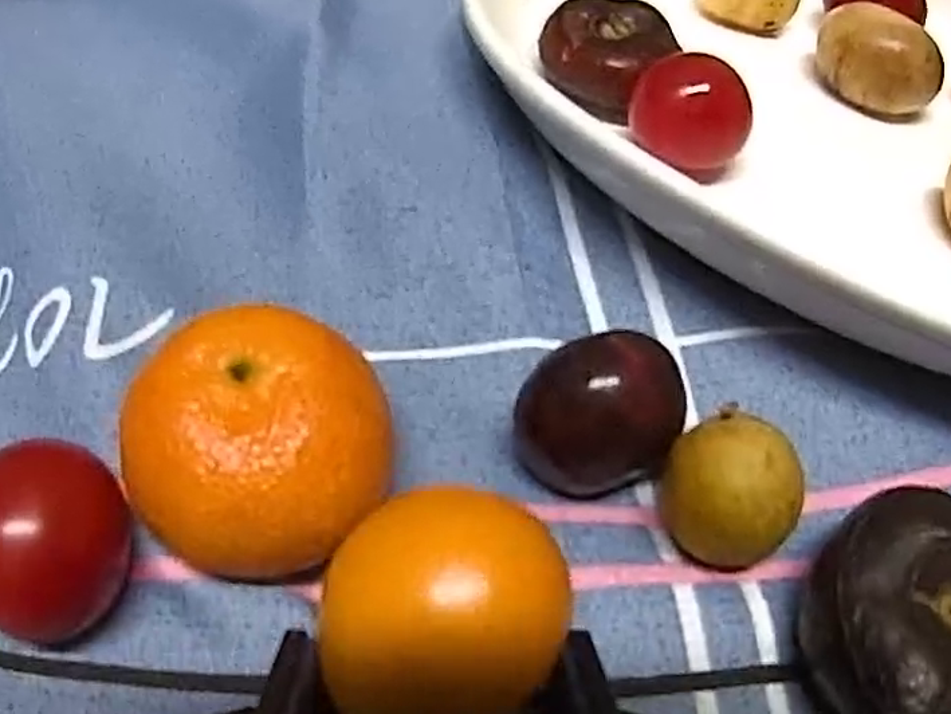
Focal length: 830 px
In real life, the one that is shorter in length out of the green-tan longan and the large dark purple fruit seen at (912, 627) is the green-tan longan.
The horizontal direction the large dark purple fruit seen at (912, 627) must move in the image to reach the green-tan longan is left.
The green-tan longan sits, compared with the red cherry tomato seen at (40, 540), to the right in the photo.
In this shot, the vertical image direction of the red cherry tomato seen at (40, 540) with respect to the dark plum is down.
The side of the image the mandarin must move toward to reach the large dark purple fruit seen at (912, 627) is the right.
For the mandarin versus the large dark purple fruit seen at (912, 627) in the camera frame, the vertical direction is up.
